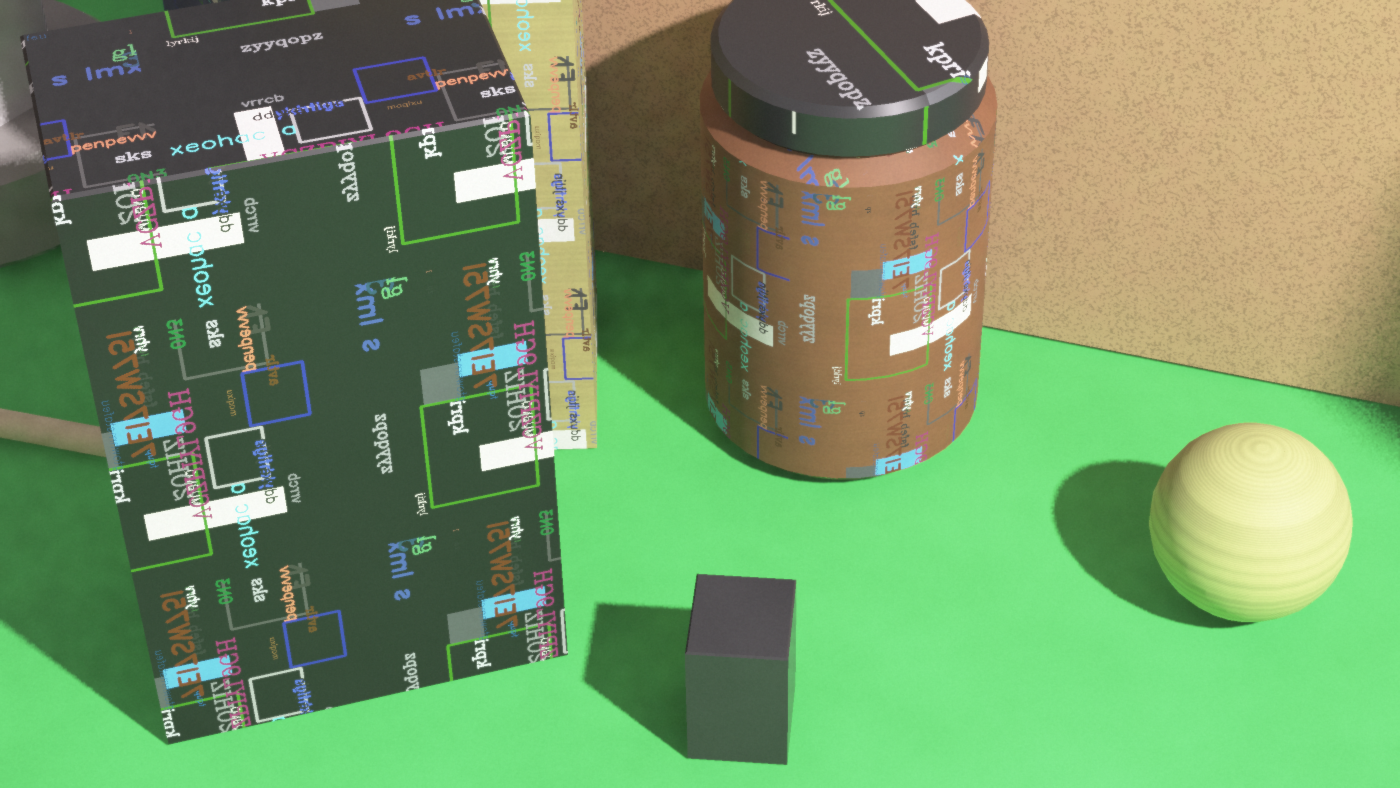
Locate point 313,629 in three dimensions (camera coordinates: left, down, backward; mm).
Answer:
(91, 56, -629)

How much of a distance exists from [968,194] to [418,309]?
15.3cm

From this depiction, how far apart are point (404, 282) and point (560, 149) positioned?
9.4 cm

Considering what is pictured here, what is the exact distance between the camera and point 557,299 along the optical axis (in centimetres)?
68.5

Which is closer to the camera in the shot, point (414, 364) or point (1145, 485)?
point (414, 364)

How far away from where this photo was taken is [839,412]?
2.247 feet

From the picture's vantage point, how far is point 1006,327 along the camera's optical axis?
0.752 m

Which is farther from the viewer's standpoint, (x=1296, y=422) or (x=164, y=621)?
(x=1296, y=422)

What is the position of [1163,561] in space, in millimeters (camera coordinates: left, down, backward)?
(-114, 41, -653)

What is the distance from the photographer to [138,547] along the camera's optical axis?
0.597m

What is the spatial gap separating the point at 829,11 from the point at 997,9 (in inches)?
2.04

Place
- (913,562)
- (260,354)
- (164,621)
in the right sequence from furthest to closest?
(913,562) > (164,621) > (260,354)

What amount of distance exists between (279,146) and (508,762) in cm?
16.9

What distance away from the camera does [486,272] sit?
0.577 meters

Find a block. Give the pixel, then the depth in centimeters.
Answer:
[741,668], 61.1 centimeters

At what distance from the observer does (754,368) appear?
2.253ft

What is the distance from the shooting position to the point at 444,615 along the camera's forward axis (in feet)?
2.095

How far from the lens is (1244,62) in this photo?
67.3 centimetres

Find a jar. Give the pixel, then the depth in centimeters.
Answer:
[845,229], 64.7 centimeters
